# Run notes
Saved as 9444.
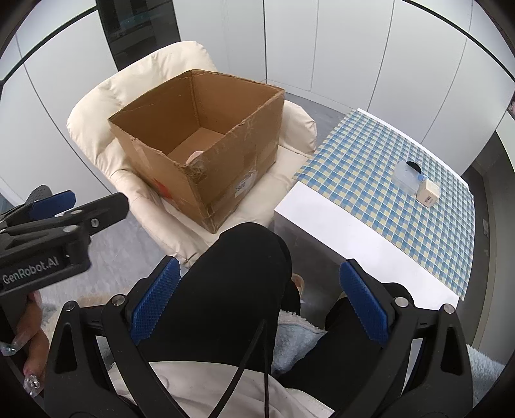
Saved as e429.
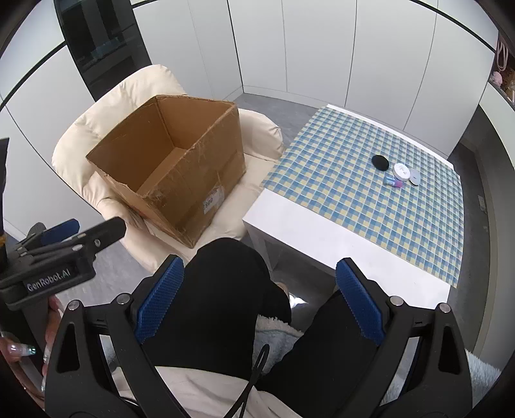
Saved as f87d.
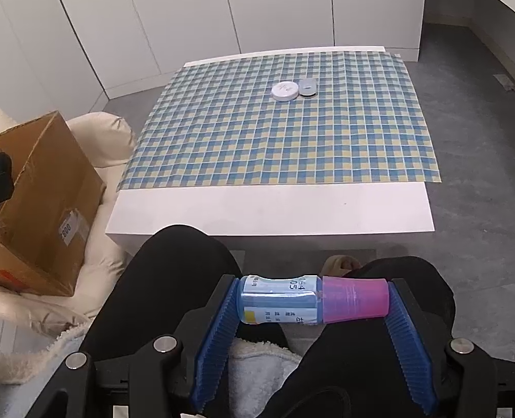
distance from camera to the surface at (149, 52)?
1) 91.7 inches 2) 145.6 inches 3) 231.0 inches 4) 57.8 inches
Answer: 4) 57.8 inches
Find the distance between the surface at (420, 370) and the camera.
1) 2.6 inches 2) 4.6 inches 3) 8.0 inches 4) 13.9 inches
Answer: 1) 2.6 inches
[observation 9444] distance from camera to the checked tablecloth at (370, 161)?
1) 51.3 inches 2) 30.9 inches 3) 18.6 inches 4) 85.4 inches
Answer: 3) 18.6 inches
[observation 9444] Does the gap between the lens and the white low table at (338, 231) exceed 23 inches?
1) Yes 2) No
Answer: 2) No
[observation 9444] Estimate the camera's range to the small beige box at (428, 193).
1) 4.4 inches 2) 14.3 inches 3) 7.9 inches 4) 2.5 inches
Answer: 2) 14.3 inches
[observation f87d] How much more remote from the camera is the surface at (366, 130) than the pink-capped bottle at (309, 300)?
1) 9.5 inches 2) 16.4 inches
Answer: 2) 16.4 inches
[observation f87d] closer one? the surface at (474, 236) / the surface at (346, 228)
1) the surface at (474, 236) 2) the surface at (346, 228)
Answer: 2) the surface at (346, 228)
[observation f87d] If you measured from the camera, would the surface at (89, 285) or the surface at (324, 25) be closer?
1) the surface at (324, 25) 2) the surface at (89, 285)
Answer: 2) the surface at (89, 285)
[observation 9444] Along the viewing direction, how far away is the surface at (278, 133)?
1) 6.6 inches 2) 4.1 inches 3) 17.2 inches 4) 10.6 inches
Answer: 3) 17.2 inches
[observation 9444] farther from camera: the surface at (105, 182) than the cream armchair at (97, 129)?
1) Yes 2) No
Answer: 1) Yes
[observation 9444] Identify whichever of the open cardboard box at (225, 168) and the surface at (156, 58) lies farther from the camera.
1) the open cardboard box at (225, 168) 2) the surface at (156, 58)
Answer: 2) the surface at (156, 58)
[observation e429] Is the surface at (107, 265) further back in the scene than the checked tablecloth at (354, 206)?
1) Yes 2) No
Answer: 1) Yes
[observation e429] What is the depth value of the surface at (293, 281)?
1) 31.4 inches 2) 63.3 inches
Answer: 1) 31.4 inches
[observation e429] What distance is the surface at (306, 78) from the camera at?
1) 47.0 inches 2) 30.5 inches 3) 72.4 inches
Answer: 1) 47.0 inches
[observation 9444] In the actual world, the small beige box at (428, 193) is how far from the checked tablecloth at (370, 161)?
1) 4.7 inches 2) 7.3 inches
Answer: 2) 7.3 inches
